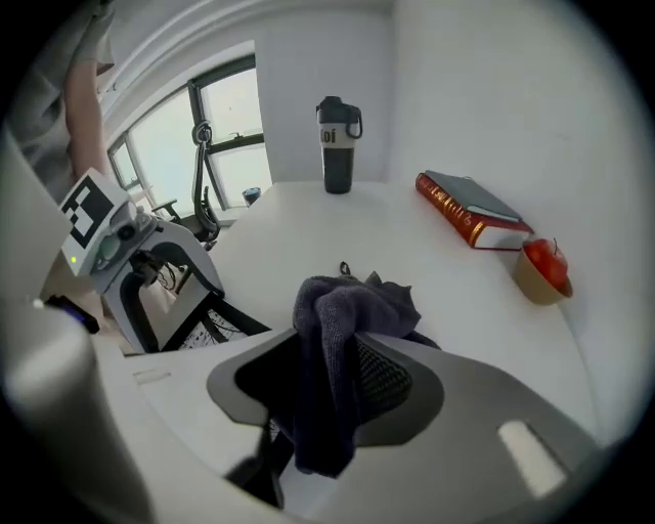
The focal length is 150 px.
Which of the surface at column 279, row 217 and the cloth @ column 343, row 329 is the camera farther from? Reply in plain English. Given the surface at column 279, row 217 and the cloth @ column 343, row 329, the farther one from the lens is the surface at column 279, row 217.
How far is the cloth @ column 343, row 329 located from the surface at column 237, row 187 in m? Reply in plain English. A string stretched from the cloth @ column 343, row 329 to the surface at column 237, row 187 would measure 2.21 m.
Which has more distance from the camera: the surface at column 384, row 126 or the surface at column 358, row 241? Reply in plain English. Ranking the surface at column 358, row 241 and the surface at column 384, row 126 by depth, the farther comes out as the surface at column 384, row 126.
